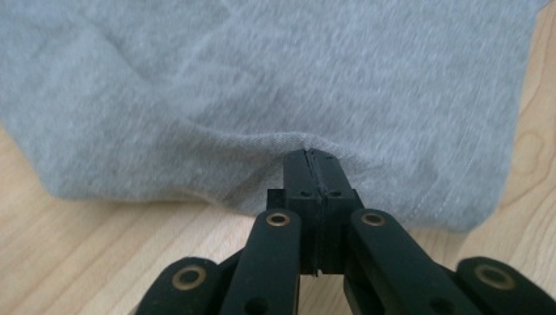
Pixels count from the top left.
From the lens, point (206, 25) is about 143 mm away.
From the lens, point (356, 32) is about 147 mm away.
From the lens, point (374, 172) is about 105 mm away.
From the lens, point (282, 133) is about 114 mm away.
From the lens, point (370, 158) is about 109 mm away.
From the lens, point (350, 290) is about 73 mm away.
